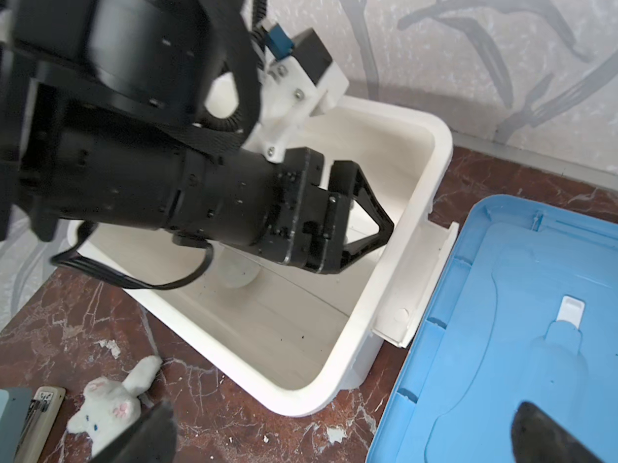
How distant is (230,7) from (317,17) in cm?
42.1

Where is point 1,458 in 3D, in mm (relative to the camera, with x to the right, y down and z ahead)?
(-354, 246, 425)

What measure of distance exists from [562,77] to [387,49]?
217mm

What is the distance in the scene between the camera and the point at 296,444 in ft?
1.167

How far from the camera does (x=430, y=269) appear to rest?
23.9cm

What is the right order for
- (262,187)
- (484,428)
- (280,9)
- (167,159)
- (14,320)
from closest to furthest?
(167,159)
(262,187)
(484,428)
(280,9)
(14,320)

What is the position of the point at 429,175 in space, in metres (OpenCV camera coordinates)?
(0.091, -0.039, 0.243)

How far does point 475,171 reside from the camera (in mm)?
419

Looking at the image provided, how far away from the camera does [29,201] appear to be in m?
0.136

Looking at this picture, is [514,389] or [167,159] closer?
[167,159]

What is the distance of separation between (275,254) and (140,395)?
36.3 cm

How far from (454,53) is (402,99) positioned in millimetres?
117

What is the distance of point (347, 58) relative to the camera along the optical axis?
1.676 ft

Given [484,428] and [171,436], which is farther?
[484,428]

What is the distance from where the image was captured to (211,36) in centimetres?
13.0

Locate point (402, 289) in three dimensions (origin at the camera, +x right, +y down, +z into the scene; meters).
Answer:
(0.070, 0.040, 0.243)

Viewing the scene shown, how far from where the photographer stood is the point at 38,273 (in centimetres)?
66.3

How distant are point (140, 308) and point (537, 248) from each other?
0.528m

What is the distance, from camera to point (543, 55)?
329 mm

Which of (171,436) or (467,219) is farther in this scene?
(467,219)

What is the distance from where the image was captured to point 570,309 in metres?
0.309

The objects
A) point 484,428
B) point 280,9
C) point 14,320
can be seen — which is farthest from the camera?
point 14,320

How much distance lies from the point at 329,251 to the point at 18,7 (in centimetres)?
15.3
